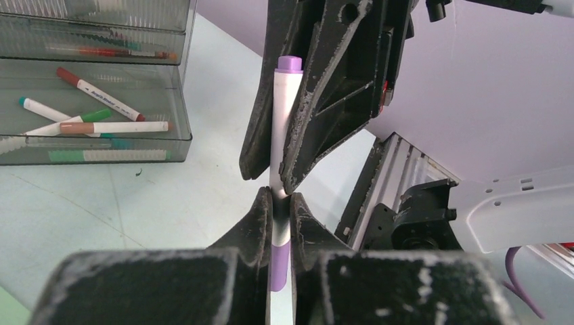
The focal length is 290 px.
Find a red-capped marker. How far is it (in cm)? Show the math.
Pixel: (68, 77)
Edge pixels: (57, 70), (143, 120)
Size in the image = √((143 − 57)² + (120 − 70)²) = 99 px
Real size ≈ 12.3 cm
Depth = focal length × real size ÷ size in the image = 290 × 12.3 ÷ 99 = 36.0 cm
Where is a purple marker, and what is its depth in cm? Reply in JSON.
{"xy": [288, 78], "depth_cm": 12.1}
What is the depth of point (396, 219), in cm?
33.2
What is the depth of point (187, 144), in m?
0.356
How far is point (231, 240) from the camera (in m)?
0.085
